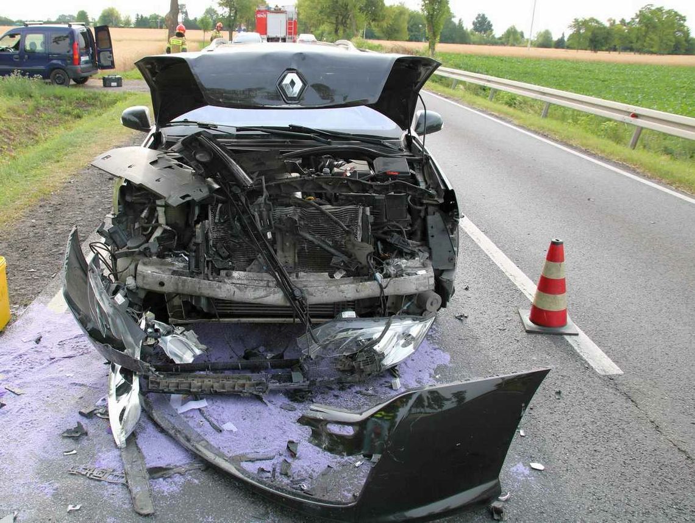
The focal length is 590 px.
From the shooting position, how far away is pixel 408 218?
4.04 meters

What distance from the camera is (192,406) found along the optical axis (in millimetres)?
3469

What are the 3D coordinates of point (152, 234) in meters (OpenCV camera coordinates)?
(-1.29, -0.17, 3.88)

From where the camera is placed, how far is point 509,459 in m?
3.20

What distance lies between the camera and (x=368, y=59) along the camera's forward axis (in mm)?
4301

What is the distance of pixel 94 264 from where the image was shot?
3.53 m

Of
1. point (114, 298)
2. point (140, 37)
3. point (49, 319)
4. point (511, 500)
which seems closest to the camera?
point (511, 500)

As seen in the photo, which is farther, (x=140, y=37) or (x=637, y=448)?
(x=140, y=37)

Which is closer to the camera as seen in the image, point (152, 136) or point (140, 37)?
point (152, 136)

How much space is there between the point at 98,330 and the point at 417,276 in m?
1.88

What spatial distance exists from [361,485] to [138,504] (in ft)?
3.48

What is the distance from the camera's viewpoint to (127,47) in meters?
39.7

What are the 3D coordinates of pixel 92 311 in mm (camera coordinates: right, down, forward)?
(-1356, 265, 3135)

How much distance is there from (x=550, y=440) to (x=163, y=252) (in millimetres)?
2609

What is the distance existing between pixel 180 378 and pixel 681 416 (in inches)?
120

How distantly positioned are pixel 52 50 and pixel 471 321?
1815cm

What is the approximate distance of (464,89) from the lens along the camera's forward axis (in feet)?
74.4

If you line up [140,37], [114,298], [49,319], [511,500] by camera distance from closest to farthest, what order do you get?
[511,500], [114,298], [49,319], [140,37]

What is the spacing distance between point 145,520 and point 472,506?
1.48 meters

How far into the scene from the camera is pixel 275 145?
4508 millimetres

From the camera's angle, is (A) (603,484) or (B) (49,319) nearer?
(A) (603,484)

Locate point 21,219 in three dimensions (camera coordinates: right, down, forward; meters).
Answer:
(-3.57, -0.46, 6.45)

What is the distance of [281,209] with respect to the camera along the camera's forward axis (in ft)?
12.5
